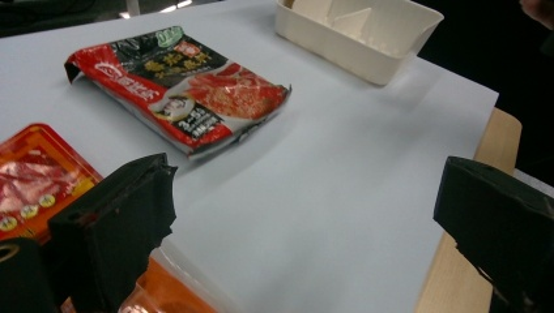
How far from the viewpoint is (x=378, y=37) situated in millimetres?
493

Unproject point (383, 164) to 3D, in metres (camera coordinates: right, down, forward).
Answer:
(0.114, 0.009, 0.303)

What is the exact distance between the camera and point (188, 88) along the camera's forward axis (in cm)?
27.5

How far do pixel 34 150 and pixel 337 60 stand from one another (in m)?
0.381

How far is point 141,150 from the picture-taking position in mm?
254

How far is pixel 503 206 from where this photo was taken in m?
0.068

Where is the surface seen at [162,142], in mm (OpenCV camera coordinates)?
(-107, -13, 265)

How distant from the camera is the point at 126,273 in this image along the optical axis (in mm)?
66

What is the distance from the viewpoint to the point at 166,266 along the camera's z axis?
0.188m

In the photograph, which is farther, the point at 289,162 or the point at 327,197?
the point at 289,162

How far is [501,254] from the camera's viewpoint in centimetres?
6.9

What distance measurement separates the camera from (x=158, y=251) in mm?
194

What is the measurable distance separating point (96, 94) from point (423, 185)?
0.354 metres

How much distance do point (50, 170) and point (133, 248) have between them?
0.187m

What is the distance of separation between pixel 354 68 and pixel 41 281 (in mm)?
433

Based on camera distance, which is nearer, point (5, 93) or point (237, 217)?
point (237, 217)

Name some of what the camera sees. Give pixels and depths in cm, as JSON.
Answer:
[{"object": "pack", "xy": [32, 176], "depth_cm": 19.8}]
